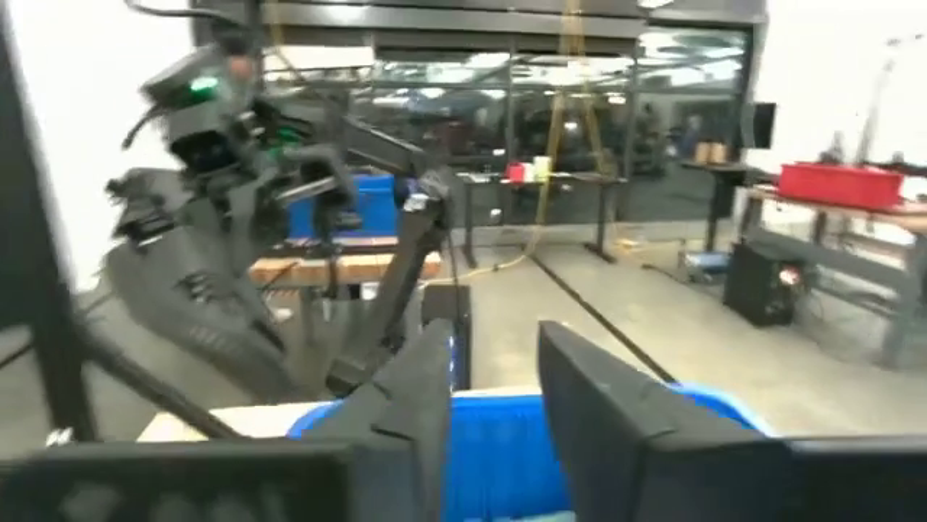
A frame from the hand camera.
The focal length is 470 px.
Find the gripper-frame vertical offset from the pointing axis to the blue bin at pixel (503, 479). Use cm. down: 33
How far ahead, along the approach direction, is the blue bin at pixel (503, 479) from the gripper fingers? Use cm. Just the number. 28
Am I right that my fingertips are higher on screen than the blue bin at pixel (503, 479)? yes
